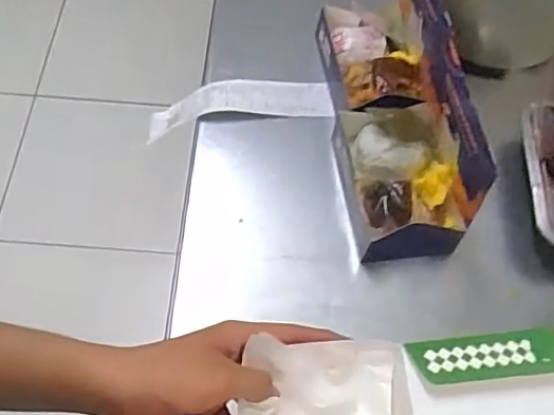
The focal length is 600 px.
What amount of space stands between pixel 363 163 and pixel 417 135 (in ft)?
0.232

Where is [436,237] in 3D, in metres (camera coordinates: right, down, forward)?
(0.173, 0.033, 0.651)

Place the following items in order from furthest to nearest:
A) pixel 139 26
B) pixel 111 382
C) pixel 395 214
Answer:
pixel 139 26
pixel 395 214
pixel 111 382

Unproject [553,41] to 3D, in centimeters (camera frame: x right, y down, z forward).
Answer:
(35.6, -21.2, 78.9)

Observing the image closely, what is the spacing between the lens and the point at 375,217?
0.650 m

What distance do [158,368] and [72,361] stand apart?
5.7 cm

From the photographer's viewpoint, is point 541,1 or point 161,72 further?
point 161,72

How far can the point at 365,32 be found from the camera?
0.795 meters

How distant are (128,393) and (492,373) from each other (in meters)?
0.237

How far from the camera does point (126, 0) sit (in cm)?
222.4

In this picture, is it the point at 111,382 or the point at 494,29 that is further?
the point at 494,29

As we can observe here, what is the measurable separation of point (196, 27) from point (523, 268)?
1769mm

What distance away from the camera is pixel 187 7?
216.3cm

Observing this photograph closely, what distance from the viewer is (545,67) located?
2.675 feet

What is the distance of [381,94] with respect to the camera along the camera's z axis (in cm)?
73.2

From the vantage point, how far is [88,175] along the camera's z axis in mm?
1675

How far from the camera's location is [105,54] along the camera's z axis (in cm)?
237.0

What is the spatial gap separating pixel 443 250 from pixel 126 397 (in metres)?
0.415

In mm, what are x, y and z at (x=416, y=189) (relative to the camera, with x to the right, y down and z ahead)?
(157, -20, 678)

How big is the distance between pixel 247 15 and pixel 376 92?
51.5cm

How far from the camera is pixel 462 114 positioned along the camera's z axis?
1.976 feet

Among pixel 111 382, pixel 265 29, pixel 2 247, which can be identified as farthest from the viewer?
pixel 2 247

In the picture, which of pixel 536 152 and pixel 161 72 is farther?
pixel 161 72
